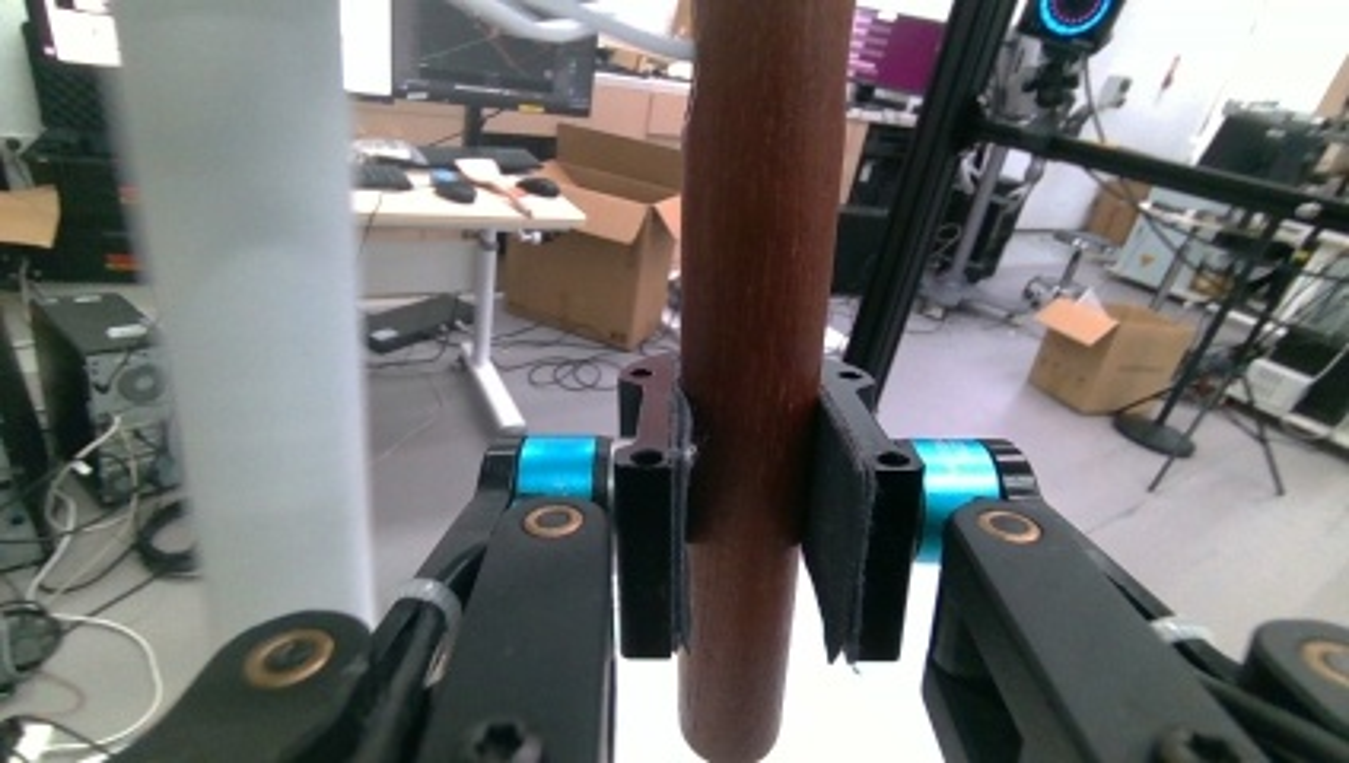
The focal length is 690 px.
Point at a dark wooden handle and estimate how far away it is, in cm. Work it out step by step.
Pixel: (761, 319)
Edges: (683, 374), (820, 384)
Apparent size = √((820 - 683)² + (384 - 374)²) = 137 px
True size ≈ 1.8 cm
Distance = focal length · true size / apparent size = 690 · 1.8 / 137 = 9.1 cm
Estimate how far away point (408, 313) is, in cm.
232.2
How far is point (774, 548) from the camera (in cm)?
9.8
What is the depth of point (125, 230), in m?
2.17
